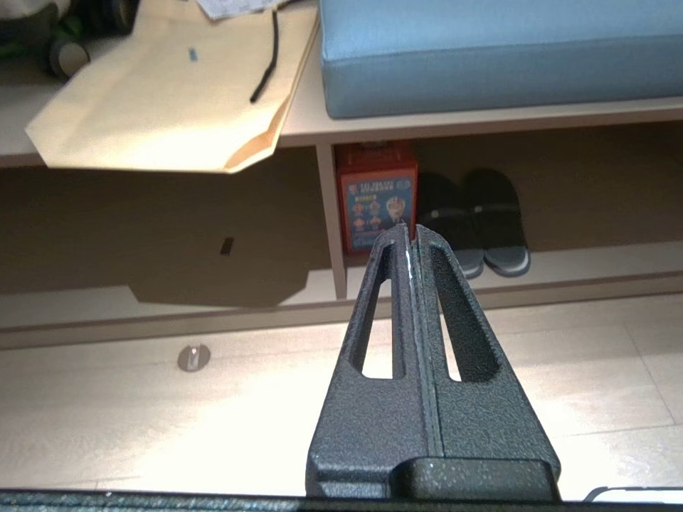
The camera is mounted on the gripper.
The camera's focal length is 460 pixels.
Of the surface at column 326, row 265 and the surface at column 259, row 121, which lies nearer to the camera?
Should be the surface at column 259, row 121.
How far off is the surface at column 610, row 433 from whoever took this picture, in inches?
It's roughly 28.2 inches from the lens.
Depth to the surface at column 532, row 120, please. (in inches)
That's 22.4 inches.
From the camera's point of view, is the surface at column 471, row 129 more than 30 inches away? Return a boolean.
false
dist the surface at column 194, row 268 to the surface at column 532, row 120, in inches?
25.7 inches or so.
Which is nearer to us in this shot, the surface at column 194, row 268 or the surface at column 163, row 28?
I'd say the surface at column 163, row 28.
